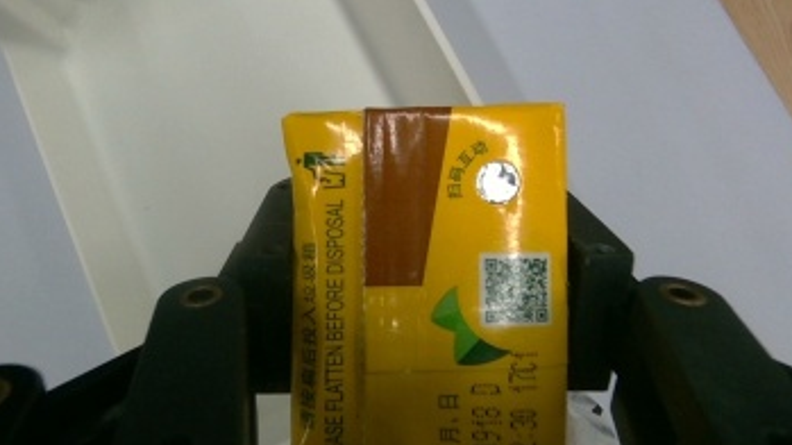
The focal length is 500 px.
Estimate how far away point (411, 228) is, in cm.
7.5
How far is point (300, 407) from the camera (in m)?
0.078
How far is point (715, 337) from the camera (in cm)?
6.3
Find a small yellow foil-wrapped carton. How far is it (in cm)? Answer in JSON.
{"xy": [430, 185], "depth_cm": 7.5}
